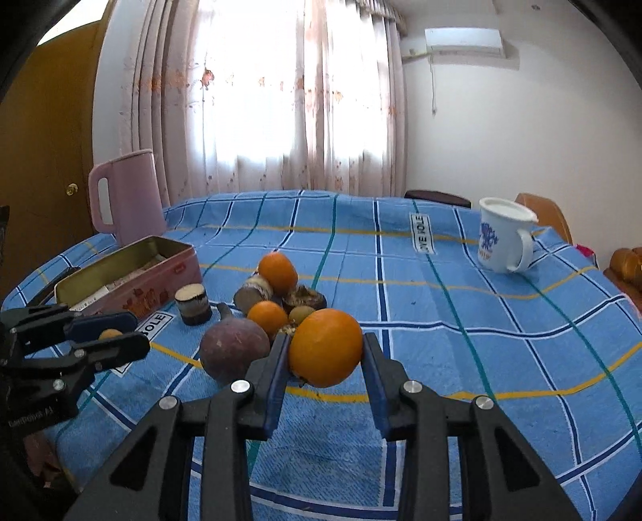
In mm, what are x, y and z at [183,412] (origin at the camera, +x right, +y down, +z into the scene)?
(-48, 47, 64)

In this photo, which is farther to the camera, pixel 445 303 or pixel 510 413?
pixel 445 303

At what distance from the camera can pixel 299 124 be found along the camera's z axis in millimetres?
1280

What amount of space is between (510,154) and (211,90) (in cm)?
236.8

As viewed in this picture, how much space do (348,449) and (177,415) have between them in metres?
0.096

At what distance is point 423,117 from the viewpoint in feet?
6.484

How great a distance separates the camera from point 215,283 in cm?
28.3

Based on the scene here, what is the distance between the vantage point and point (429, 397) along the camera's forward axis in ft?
0.230

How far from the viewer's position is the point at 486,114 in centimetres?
153.9

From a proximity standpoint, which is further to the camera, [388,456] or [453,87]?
[453,87]

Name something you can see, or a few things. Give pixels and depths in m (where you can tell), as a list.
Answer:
- pink pitcher (126, 196): 0.393 m
- yellow fruit (110, 334)
- white mug (506, 239): 0.275 m
- big purple fruit (235, 349): 0.135 m

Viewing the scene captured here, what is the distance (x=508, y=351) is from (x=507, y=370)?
1.02 inches

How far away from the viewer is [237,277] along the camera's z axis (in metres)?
0.296

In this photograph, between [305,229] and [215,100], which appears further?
[215,100]

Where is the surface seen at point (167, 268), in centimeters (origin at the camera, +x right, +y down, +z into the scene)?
(-17.7, -0.9, 23.9)

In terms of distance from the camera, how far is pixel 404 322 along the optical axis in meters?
0.211

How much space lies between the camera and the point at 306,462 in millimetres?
106

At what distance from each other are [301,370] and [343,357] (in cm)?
1.9
